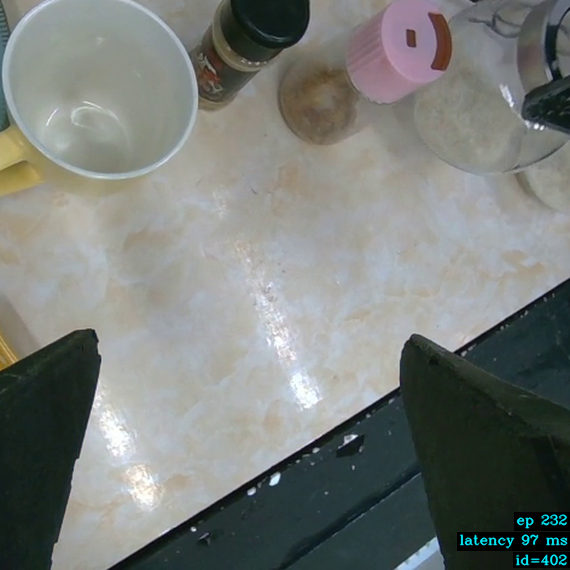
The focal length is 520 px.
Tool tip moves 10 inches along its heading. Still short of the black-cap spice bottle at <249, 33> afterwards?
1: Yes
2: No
2
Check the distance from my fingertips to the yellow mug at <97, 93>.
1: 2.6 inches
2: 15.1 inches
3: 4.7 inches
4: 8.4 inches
4
